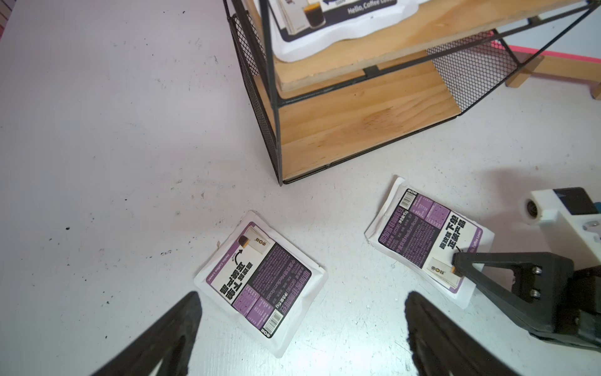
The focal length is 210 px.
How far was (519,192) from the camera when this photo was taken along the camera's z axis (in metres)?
0.304

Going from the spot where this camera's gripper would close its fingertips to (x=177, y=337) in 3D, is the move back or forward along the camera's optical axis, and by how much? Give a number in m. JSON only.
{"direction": "back", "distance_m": 0.018}

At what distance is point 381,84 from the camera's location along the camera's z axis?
31.6 centimetres

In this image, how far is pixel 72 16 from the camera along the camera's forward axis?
12.72 inches

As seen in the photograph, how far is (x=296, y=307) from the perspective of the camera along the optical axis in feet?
0.777

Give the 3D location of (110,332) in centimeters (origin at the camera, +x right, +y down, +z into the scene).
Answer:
(-20.4, 14.8, 22.4)

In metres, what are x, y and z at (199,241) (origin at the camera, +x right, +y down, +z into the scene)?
(-0.123, 0.064, 0.255)

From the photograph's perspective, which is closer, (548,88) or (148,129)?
(148,129)

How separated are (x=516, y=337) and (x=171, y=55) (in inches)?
22.97

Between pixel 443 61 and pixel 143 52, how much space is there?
1.512 feet

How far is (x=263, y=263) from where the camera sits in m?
0.245

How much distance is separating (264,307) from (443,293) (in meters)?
0.215

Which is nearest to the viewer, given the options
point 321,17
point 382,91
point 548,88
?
point 321,17

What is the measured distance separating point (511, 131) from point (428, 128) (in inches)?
5.48

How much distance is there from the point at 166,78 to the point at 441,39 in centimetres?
34.0

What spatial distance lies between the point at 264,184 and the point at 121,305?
0.201 m

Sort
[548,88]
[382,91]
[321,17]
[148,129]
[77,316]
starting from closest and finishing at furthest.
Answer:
1. [321,17]
2. [77,316]
3. [148,129]
4. [382,91]
5. [548,88]

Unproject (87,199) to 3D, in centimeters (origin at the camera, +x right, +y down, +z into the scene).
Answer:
(-26.2, 1.7, 25.7)

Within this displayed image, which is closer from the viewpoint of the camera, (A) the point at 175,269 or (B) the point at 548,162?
(A) the point at 175,269

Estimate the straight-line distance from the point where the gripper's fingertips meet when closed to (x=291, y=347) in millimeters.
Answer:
184

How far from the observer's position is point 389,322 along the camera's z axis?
0.814 feet

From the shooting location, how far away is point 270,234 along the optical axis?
0.849 feet

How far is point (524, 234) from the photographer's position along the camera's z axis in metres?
0.288

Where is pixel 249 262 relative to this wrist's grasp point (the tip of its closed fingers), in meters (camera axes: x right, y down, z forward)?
(-0.060, 0.033, 0.150)

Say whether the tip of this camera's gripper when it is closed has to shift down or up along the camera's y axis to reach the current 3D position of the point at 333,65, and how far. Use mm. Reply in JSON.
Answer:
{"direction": "up", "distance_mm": 119}

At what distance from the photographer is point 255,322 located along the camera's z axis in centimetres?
23.1

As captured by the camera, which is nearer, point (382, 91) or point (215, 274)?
point (215, 274)
